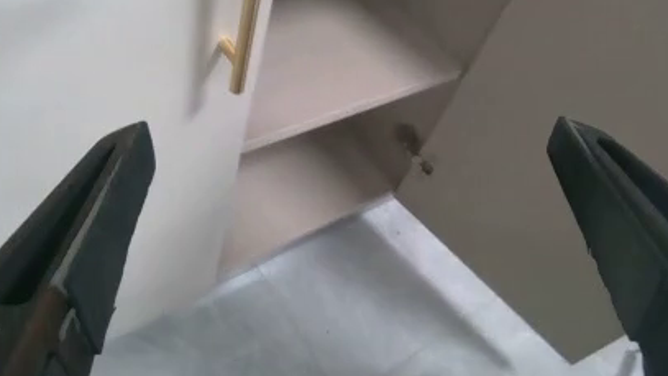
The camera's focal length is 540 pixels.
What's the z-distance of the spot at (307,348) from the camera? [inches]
35.1 inches.
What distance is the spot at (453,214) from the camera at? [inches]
34.8 inches.
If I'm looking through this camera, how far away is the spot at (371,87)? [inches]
27.4 inches.
